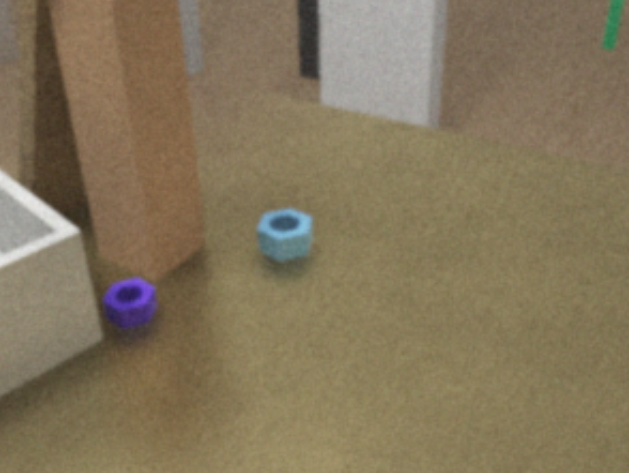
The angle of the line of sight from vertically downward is 57°.
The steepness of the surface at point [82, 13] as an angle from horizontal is 90°.
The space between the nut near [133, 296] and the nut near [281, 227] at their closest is 3.2 inches.
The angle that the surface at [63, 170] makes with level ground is 70°.
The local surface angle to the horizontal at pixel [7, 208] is 89°.
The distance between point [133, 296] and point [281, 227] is 4.3 inches.
